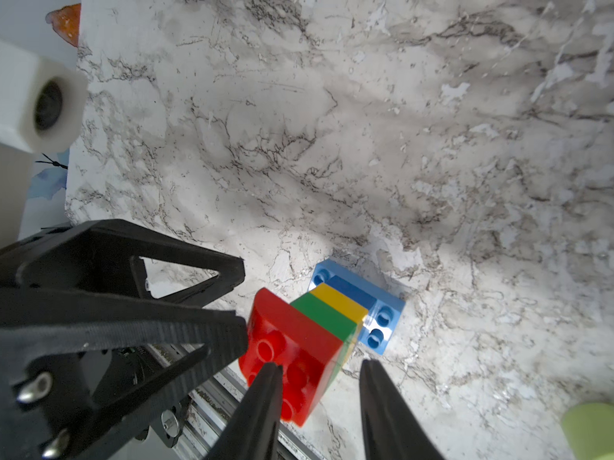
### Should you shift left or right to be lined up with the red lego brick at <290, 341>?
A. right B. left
B

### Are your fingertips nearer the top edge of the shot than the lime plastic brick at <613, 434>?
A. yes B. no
A

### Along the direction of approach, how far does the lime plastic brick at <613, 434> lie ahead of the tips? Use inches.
0.2 inches

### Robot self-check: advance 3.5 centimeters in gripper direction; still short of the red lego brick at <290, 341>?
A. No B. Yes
A

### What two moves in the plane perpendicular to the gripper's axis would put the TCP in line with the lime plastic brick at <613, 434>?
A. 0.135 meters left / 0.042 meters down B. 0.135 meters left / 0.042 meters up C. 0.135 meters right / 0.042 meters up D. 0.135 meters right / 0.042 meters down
D

